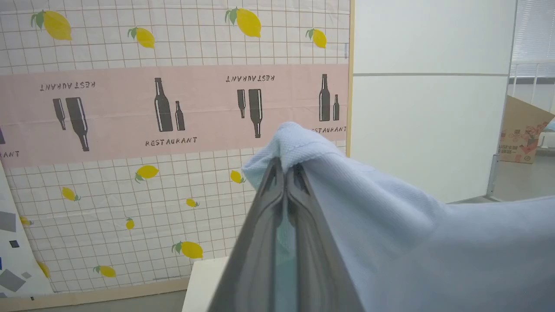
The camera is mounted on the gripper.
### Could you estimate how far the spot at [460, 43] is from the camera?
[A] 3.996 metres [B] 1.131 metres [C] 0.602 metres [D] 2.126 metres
[B]

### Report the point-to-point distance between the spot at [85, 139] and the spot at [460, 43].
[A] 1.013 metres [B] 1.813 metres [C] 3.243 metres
[B]

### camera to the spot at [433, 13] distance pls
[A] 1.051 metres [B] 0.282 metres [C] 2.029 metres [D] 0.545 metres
[A]

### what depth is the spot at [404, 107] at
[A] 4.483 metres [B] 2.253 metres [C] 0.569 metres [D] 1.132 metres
[D]

